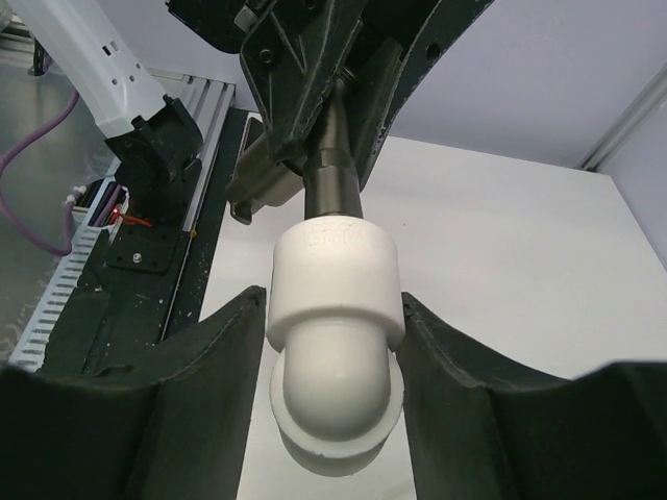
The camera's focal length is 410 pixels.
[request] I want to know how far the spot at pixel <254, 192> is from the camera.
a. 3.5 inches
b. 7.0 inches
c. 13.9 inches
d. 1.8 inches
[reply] b. 7.0 inches
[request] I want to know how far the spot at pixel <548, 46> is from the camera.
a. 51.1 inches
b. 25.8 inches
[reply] b. 25.8 inches
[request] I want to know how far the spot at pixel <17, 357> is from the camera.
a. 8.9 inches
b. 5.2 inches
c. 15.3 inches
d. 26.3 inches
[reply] c. 15.3 inches
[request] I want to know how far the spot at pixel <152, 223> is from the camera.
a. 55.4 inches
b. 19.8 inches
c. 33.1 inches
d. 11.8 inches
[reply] b. 19.8 inches
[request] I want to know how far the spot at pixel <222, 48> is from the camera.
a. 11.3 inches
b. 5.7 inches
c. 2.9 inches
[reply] a. 11.3 inches
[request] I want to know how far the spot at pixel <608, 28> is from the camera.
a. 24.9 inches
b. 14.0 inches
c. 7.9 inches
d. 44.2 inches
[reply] a. 24.9 inches
